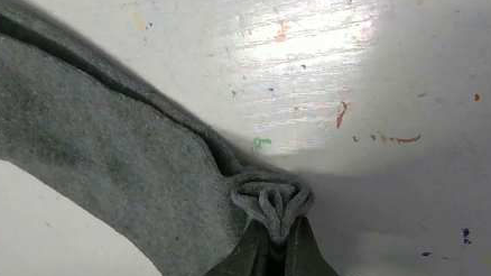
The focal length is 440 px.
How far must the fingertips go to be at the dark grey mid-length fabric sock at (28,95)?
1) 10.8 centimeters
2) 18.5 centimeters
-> 1
